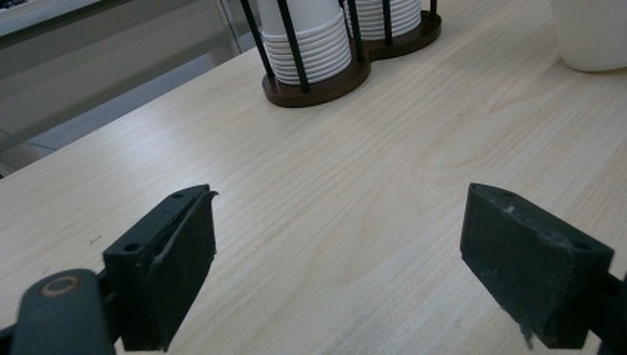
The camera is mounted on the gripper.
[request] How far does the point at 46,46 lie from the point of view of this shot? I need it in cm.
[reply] about 122.8 centimetres
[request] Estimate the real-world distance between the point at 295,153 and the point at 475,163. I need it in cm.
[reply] about 11.7 centimetres
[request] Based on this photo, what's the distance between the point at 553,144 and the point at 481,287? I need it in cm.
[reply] about 10.7 centimetres
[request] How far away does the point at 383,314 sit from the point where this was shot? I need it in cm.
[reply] about 13.2 centimetres
